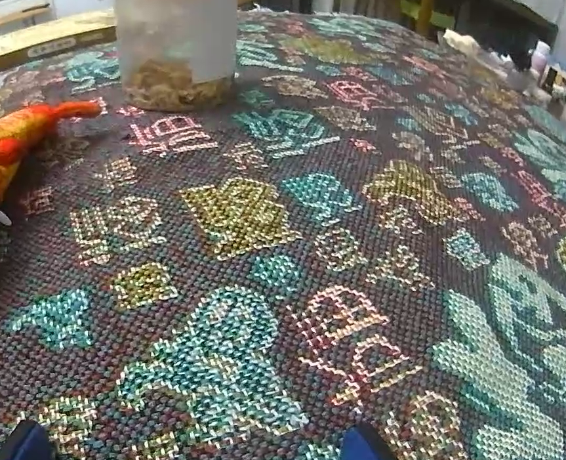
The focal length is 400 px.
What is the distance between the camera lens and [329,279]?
16.1 centimetres

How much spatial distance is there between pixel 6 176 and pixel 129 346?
0.337ft

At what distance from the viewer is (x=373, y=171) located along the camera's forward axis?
22.9 centimetres

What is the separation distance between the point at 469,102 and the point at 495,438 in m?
0.361

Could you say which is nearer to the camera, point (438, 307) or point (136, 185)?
point (438, 307)

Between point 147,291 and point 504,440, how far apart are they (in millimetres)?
144

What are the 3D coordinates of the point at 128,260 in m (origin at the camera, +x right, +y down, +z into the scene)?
(-0.061, 0.011, 0.153)

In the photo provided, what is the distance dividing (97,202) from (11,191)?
0.051 meters

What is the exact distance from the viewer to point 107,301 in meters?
0.136

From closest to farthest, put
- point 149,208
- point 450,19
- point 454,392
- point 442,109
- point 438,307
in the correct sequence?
point 454,392 → point 438,307 → point 149,208 → point 442,109 → point 450,19

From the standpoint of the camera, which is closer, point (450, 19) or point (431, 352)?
point (431, 352)

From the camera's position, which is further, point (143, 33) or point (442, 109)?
point (442, 109)

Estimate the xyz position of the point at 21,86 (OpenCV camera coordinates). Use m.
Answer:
(-0.219, -0.142, 0.294)

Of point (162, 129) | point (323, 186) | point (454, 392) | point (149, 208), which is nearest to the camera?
point (454, 392)

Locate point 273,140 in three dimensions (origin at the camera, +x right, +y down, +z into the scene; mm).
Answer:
(-4, -53, 239)

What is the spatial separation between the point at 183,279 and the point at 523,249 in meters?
0.189

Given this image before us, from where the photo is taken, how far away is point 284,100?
291mm

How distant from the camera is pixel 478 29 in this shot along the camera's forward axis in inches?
88.84

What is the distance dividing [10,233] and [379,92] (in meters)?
0.309

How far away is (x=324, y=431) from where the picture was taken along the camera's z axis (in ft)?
0.367

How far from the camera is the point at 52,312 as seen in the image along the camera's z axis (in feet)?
0.416

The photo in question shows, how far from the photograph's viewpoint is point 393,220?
0.644 feet

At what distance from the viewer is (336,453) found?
0.107 meters
